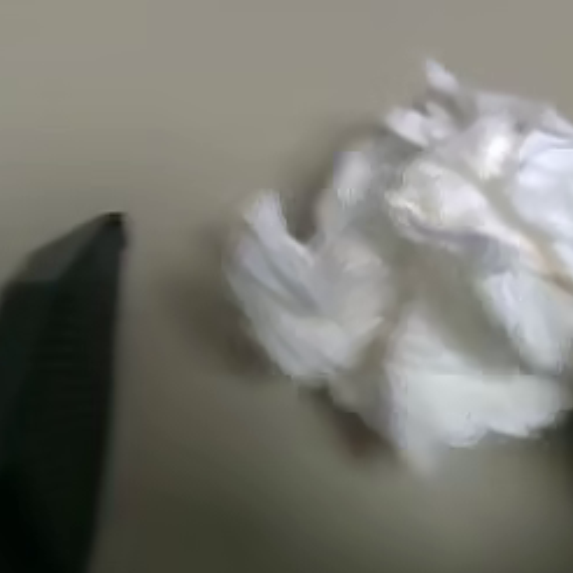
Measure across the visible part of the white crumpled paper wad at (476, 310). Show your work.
Physical size ≈ 4.0 cm
Endpoints: (352, 145), (559, 421)
Apparent size = √((559 - 352)² + (421 - 145)²) = 345 px
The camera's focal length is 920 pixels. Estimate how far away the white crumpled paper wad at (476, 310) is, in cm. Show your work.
Distance = focal length × physical size / apparent size = 920 × 4.0 / 345 = 10.7 cm
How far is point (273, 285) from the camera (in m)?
0.11
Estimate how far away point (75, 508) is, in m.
0.10
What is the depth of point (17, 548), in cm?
8.8
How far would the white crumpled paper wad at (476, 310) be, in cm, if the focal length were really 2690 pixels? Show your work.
Distance = focal length × physical size / apparent size = 2690 × 4.0 / 345 = 31.2 cm
